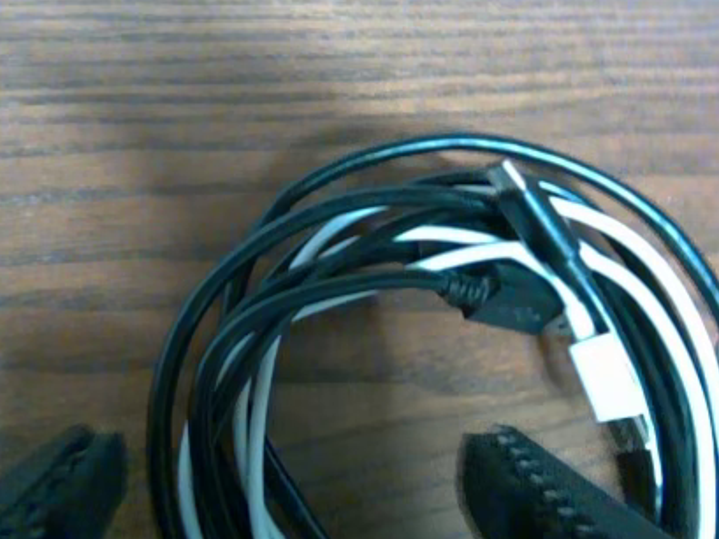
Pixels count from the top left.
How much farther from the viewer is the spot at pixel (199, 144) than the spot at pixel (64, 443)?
about 0.059m
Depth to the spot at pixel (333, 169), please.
about 0.136m
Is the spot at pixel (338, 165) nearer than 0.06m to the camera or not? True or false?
false
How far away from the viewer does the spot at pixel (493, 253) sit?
about 0.129m
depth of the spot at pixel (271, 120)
about 0.148m
